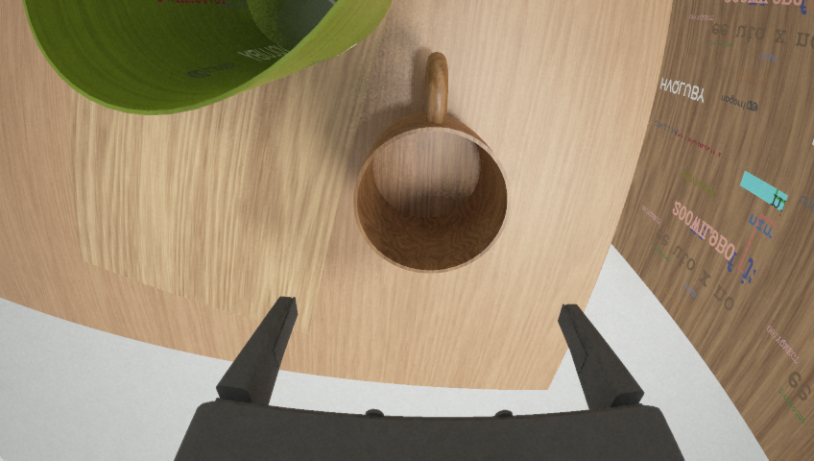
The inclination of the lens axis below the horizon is 63 degrees.
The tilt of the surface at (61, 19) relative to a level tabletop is 90 degrees.
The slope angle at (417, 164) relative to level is 0 degrees.
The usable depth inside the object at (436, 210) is 0.062m.
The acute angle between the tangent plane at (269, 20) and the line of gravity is 90 degrees.
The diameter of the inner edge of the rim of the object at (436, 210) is 0.078m.
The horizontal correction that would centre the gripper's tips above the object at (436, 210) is 0.016m.
